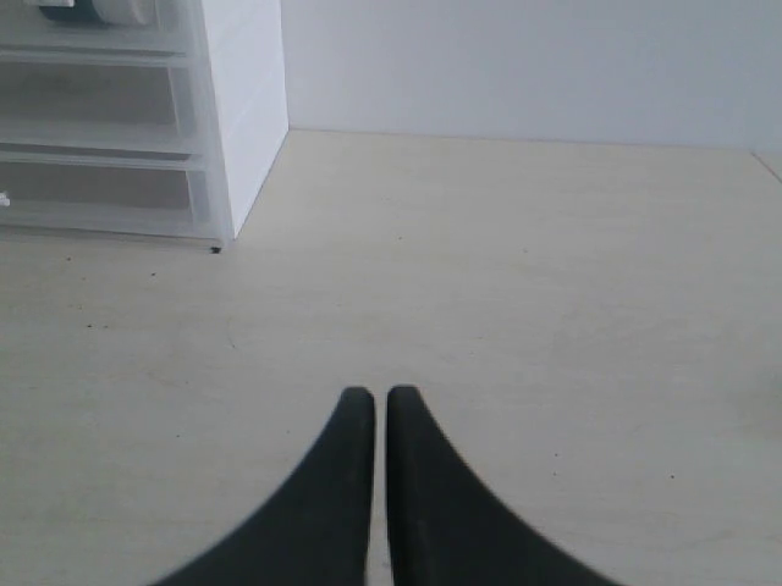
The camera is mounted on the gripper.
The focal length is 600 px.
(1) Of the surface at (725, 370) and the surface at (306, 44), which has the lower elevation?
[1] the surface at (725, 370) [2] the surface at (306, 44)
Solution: [1]
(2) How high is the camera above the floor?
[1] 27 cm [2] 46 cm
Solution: [1]
